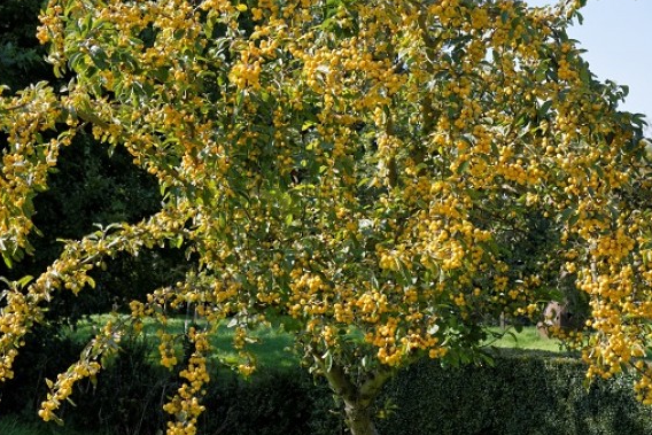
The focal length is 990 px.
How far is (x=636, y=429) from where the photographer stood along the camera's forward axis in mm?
6777

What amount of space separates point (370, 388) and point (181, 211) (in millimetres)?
1425

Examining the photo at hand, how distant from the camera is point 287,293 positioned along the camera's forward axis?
4.61 metres

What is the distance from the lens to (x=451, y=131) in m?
4.00

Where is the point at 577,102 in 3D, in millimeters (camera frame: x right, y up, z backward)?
(1027, 467, -3987)

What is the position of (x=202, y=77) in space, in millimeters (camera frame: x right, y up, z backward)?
(-548, 622, -4367)

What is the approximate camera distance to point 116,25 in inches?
158

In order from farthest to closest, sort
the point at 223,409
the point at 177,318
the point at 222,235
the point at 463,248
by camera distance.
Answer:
the point at 177,318 → the point at 223,409 → the point at 222,235 → the point at 463,248

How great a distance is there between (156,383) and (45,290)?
3984 millimetres

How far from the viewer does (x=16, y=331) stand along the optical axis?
14.5 ft

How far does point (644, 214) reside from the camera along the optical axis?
401 cm

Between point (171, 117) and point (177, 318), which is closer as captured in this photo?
point (171, 117)

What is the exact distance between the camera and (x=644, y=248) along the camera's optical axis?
3.73m

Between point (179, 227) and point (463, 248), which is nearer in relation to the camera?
point (463, 248)

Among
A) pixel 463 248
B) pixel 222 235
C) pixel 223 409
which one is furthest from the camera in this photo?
pixel 223 409

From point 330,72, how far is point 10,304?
180cm

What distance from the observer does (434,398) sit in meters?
7.73

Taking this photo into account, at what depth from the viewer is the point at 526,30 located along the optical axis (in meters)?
3.96

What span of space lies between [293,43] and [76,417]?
5.76 meters

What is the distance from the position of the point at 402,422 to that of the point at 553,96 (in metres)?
4.46

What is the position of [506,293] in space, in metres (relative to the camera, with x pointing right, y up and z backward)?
(0.90, -0.37, -4.92)

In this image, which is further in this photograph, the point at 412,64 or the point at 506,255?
the point at 506,255

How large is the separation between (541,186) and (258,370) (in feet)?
14.1
